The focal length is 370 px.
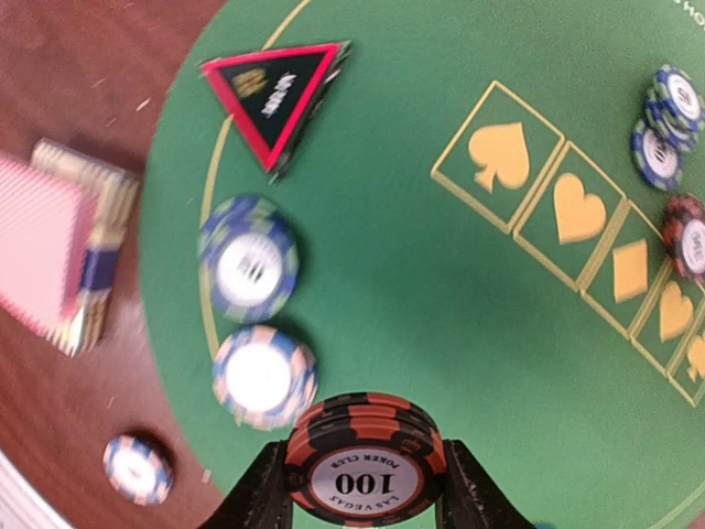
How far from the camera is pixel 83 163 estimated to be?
5.37 inches

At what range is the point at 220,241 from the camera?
14.6 cm

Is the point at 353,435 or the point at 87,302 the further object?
the point at 87,302

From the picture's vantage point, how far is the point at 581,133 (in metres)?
0.150

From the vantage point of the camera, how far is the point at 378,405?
80mm

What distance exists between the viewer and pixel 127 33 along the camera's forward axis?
15.1cm

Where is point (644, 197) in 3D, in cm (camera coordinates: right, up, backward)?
(14.8, 3.3, -15.2)

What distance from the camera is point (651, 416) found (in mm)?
160

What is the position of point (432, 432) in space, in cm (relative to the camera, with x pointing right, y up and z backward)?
(1.7, -4.0, -8.0)

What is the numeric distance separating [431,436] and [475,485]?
0.015 metres

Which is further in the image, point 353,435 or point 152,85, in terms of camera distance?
point 152,85

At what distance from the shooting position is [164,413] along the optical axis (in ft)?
0.539

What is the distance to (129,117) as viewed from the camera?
0.506 feet

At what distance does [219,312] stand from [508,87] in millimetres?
166

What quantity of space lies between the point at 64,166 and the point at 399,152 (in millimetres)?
158

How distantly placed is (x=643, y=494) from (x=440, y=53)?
29.3 centimetres

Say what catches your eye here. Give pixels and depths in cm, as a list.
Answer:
- red triangle marker (275, 88): 14.1 cm

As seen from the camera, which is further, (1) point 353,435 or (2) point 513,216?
(2) point 513,216
